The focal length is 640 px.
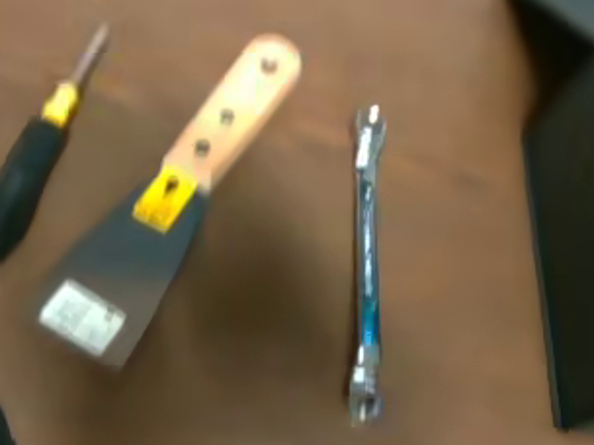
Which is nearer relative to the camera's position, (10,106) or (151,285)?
(151,285)

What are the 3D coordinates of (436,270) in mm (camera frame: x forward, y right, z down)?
(325, 72, 25)

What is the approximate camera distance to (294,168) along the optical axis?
13.20 inches

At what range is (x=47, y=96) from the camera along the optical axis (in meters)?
0.322

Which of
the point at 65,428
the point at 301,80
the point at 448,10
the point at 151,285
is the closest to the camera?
the point at 65,428

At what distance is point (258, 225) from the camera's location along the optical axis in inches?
12.37

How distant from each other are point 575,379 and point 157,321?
19.2 centimetres

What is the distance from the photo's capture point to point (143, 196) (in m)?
0.299

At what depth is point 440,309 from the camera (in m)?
0.314

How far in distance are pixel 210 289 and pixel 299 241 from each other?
0.052 meters

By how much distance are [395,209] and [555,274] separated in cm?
8.9

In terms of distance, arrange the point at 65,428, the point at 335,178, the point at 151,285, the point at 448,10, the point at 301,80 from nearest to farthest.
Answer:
1. the point at 65,428
2. the point at 151,285
3. the point at 335,178
4. the point at 301,80
5. the point at 448,10

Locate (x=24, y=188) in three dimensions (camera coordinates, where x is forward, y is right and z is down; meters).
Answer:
(0.283, -0.119, -0.015)

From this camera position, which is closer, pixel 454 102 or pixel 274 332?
pixel 274 332

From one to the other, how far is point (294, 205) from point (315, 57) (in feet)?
0.346

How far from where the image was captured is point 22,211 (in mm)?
280

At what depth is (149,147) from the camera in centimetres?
32.2

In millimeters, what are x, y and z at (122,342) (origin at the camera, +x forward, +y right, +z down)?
(266, -72, 50)

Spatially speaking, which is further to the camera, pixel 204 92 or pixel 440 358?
pixel 204 92

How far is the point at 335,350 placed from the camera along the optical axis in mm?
291

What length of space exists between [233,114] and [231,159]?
0.076 feet

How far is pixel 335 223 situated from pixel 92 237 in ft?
0.383

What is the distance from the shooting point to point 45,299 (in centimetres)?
26.7
